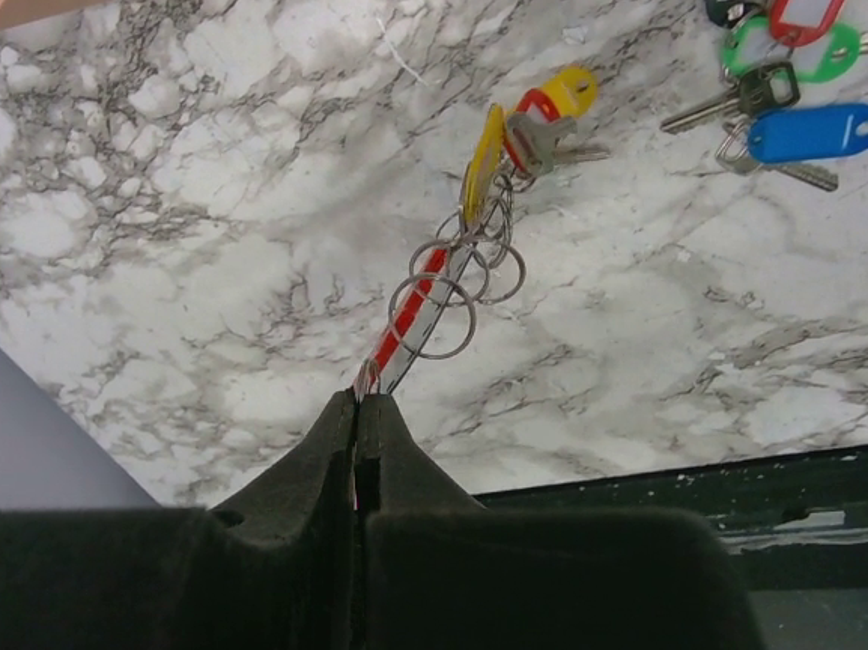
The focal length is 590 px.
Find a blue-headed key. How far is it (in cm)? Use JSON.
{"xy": [832, 131], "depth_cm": 24.5}
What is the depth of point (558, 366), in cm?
37.3
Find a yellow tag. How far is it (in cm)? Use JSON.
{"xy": [572, 88], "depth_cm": 26.2}
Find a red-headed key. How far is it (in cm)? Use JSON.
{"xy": [805, 8], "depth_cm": 22.2}
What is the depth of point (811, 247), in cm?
27.9
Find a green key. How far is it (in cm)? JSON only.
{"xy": [823, 60], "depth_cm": 23.3}
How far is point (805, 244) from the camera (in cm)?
27.9
